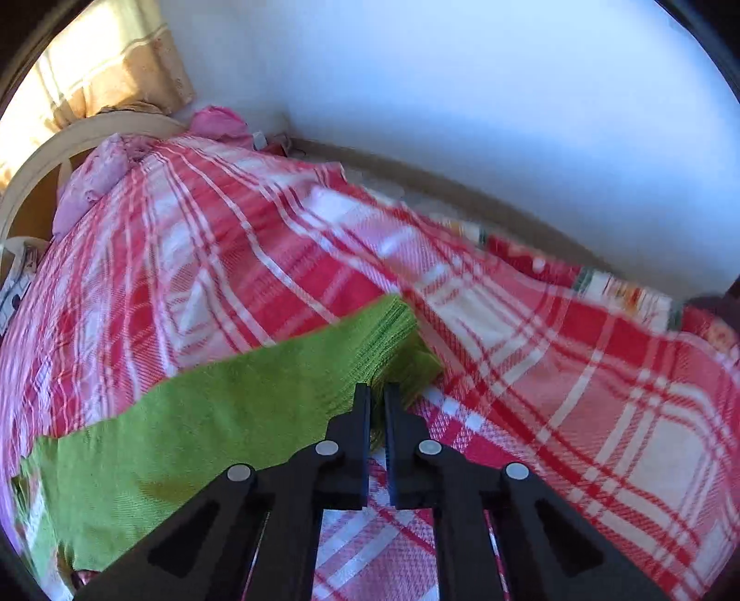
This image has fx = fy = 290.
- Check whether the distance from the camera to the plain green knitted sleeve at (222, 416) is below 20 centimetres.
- Yep.
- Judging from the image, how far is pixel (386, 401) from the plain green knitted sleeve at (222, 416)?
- Measured point to point, pixel (386, 401) and the plain green knitted sleeve at (222, 416) are 9.4 centimetres apart.
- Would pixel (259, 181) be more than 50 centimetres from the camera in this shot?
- Nope.
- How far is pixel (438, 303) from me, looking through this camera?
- Along the camera's viewing axis, pixel (438, 303) is 17.3 centimetres out.
